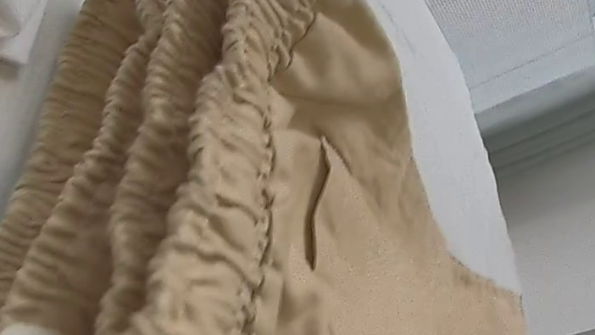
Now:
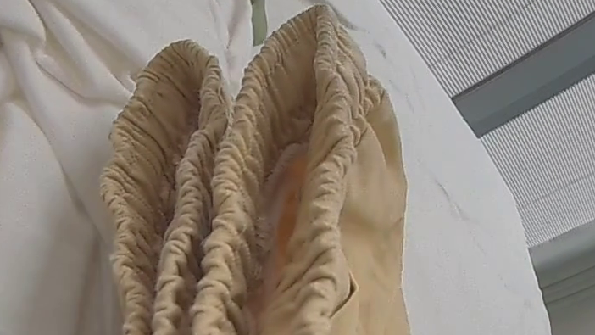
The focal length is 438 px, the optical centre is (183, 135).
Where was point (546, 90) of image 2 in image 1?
out of view
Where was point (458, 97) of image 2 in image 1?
out of view
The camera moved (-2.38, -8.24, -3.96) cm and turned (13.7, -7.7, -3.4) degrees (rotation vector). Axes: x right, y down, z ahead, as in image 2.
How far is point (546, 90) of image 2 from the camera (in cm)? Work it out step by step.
Same point in image 1: out of view, so can't triangulate
Depth ~ 108.8 cm
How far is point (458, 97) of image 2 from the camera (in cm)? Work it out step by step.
Same point in image 1: out of view, so can't triangulate
Depth ~ 130.9 cm
